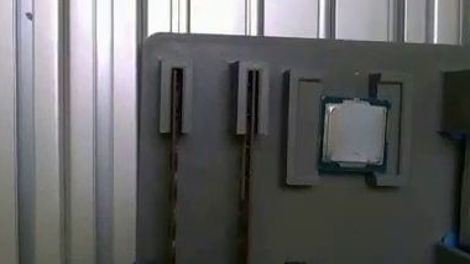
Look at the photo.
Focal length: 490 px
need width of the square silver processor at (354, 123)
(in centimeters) about 3.2 cm
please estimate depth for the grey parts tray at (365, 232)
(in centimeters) about 25.9 cm
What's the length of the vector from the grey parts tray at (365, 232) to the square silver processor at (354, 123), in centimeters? about 6.1 cm
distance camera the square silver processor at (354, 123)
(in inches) about 9.6 in
